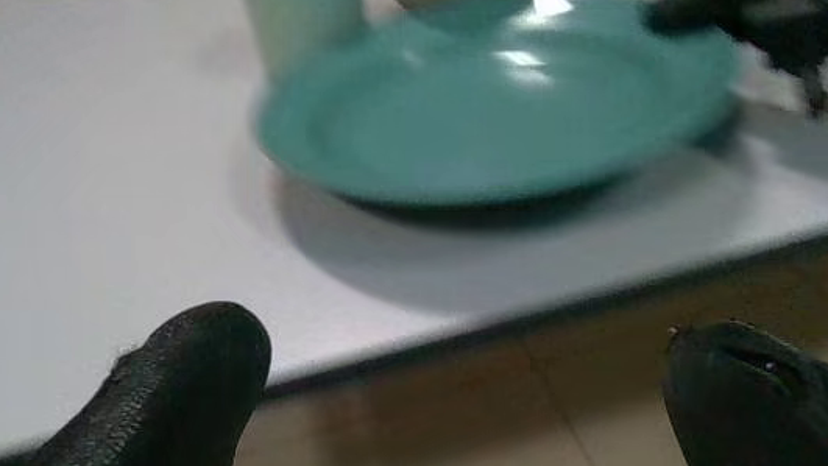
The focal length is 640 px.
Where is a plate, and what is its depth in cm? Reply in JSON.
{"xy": [493, 98], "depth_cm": 36.4}
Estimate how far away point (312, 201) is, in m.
0.321
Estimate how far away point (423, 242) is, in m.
0.290
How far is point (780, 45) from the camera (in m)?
0.296
